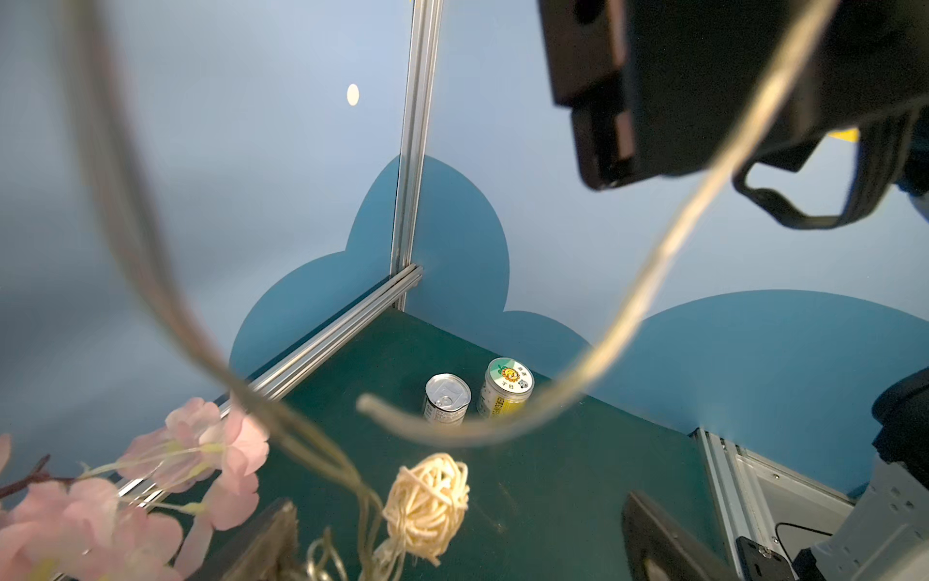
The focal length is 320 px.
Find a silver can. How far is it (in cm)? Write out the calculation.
Pixel: (445, 399)
Opposite edges: (425, 396), (470, 401)
Size in pixels = sqrt((470 - 425)**2 + (401 - 396)**2) = 45 px
Physical size ~ 7.4 cm
Depth = focal length * physical size / size in pixels = 320 * 7.4 / 45 = 52.6 cm
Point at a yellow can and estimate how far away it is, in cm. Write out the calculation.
Pixel: (507, 388)
Opposite edges: (483, 383), (529, 396)
Size in pixels = sqrt((529 - 483)**2 + (396 - 383)**2) = 48 px
Physical size ~ 8.0 cm
Depth = focal length * physical size / size in pixels = 320 * 8.0 / 48 = 53.3 cm
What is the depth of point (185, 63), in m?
0.266
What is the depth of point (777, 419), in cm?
60.2
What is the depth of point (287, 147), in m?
0.386
